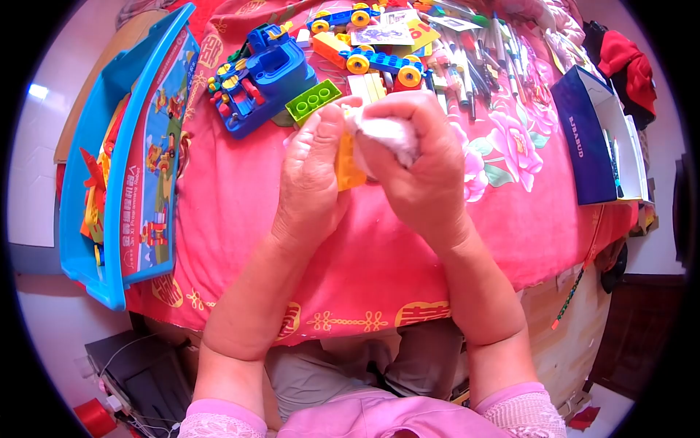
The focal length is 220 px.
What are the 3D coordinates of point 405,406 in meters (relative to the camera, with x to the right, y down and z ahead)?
(0.069, 0.243, 0.192)

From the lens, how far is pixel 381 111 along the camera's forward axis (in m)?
0.135

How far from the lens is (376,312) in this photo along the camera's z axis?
23.8 cm

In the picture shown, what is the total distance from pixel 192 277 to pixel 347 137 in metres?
0.263

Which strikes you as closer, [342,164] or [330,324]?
[342,164]

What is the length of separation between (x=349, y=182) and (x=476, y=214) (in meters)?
0.163

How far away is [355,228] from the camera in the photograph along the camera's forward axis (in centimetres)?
23.1

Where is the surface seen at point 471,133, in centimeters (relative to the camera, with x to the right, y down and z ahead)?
(16.2, -10.4, 25.2)

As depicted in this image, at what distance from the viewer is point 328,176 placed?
0.154m

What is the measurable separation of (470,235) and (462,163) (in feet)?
0.232

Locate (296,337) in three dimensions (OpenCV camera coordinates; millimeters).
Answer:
(-71, 167, 258)

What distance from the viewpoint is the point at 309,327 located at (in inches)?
9.43

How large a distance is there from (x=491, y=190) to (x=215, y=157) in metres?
0.352

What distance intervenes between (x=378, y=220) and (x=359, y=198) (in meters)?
0.031

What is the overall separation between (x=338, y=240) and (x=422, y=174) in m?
0.120

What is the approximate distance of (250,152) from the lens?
0.253 meters

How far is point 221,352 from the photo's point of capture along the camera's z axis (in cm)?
18.1

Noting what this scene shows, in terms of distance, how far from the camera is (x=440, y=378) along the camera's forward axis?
0.914 feet

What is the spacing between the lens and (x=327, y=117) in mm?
145
